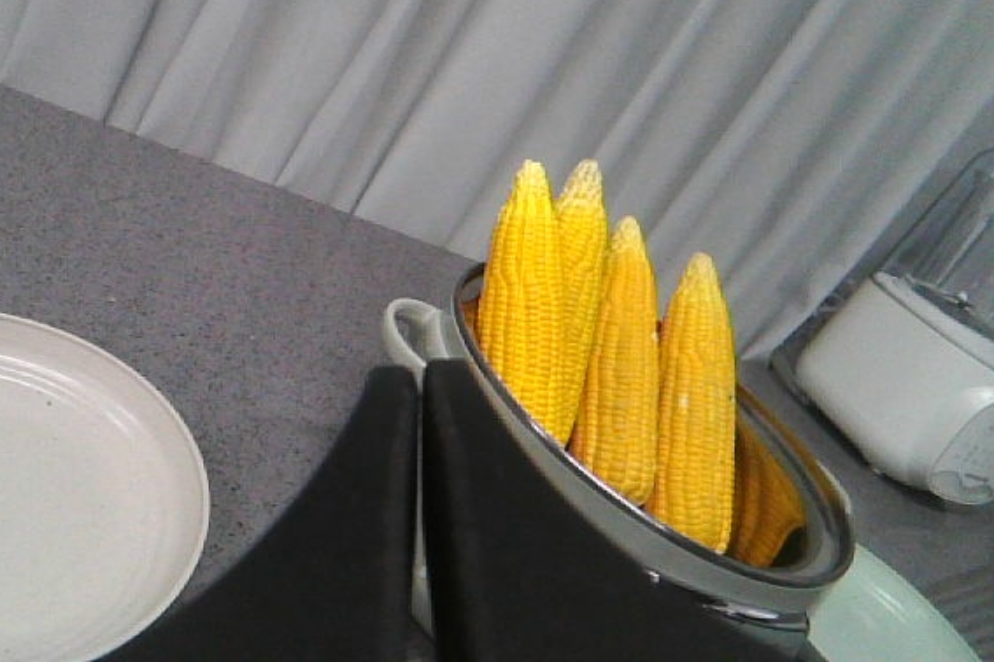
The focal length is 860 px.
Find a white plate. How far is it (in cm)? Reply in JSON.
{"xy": [44, 500], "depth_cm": 37.8}
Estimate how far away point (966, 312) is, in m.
0.960
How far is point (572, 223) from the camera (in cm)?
51.3
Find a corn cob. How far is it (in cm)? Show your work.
Position in the image: (691, 500)
Edge pixels: (659, 398), (734, 404)
Span in pixels = √((734 - 659)² + (404 - 398)²) = 75 px
Real span ≈ 4.3 cm
Distance = focal length × real span / span in pixels = 860 × 4.3 / 75 = 49.3 cm
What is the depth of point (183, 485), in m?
0.405
